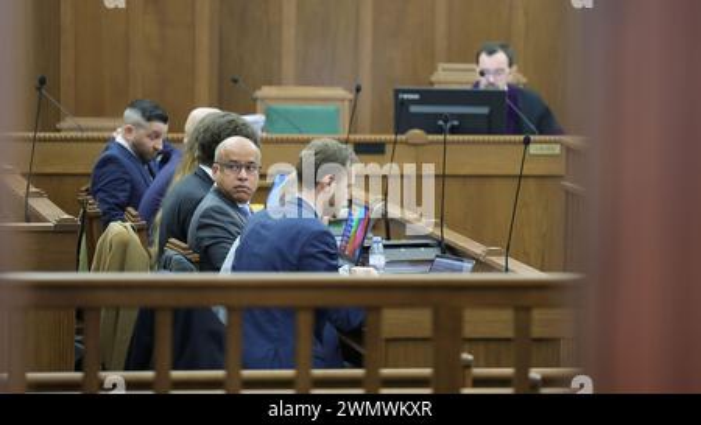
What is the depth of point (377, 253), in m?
10.053
